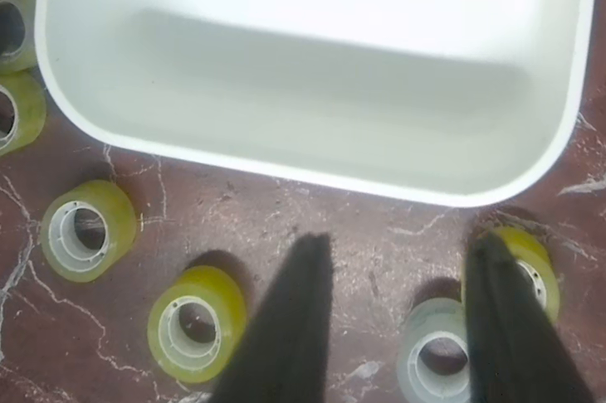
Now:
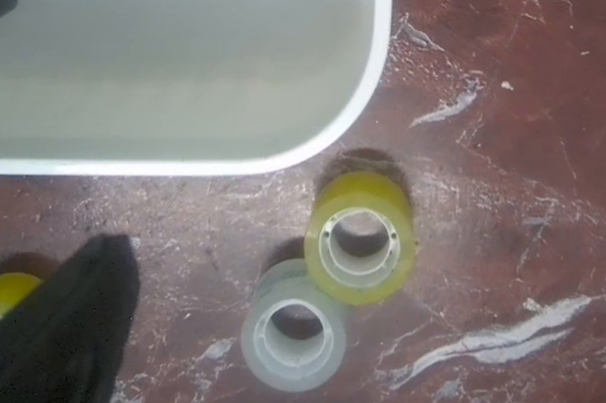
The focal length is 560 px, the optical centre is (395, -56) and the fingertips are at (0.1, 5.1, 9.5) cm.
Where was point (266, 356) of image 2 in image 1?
[417, 383]
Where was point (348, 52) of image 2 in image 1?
[524, 121]
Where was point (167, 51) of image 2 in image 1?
[365, 96]
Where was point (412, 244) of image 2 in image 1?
[554, 304]
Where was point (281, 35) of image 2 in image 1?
[460, 97]
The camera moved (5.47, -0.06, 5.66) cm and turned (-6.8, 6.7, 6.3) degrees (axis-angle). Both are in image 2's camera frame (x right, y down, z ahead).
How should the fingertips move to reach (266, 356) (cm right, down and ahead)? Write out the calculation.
Match in image 1: (417, 383)
Lens distortion: small
With the camera's turn undone = (417, 383) rotated by (6.8, -6.7, -6.3) degrees = (393, 283)
Shift in x = 393 - 266 = 127 px
Pixels from centre = 393 - 395 = -2 px
Depth = (focal length × move right - pixels from centre × move ahead) / shift = (560 × 5.47 - (-2) × 5.66) / 127 = (3063.2 - (-11.32)) / 127 = 3074.52 / 127 = 24.2 cm
Right of the camera ≈ -5.5 cm
Down from the camera ≈ 16.6 cm
Offset = (right, down, depth) - fingertips = (-5.5, 16.6, 24.2) - (0.1, 5.1, 9.5) = (-5.6, 11.5, 14.7) cm
Would the fingertips close on that exact spot? no
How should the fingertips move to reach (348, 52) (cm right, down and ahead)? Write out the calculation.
Match in image 1: (524, 121)
Lens distortion: small
With the camera's turn undone = (524, 121) rotated by (6.8, -6.7, -6.3) degrees = (468, 37)
Shift in x = 468 - 348 = 120 px
Pixels from centre = 468 - 395 = 73 px
Depth = (focal length × move right - pixels from centre × move ahead) / shift = (560 × 5.47 - 73 × 5.66) / 120 = (3063.2 - 413.18) / 120 = 2650.02 / 120 = 22.1 cm
Right of the camera ≈ -1.8 cm
Down from the camera ≈ 4.0 cm
Offset = (right, down, depth) - fingertips = (-1.8, 4.0, 22.1) - (0.1, 5.1, 9.5) = (-1.9, -1.1, 12.6) cm
Would the fingertips close on that exact spot? no
